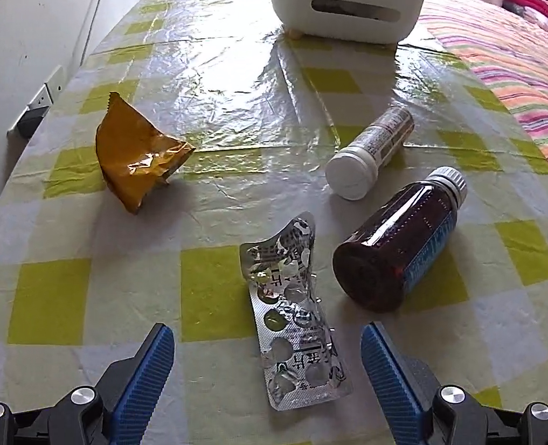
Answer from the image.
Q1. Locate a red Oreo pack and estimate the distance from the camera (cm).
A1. No red Oreo pack in view, so I can't say.

Q2. Using depth, how far is the spot at x=205, y=351 from the spot at x=106, y=266? A rough figure will do.
A2. ~8 centimeters

Q3. Is there a brown medicine bottle in view? Reply YES or NO.
A3. YES

Q4. Is the spot at x=316, y=137 or the spot at x=388, y=65 the nearer one?
A4. The spot at x=316, y=137

Q5. Locate the white pill tube and estimate the distance from the camera (cm).
A5. x=369, y=153, 21 centimeters

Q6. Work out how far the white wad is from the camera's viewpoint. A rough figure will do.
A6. I can't spot any white wad.

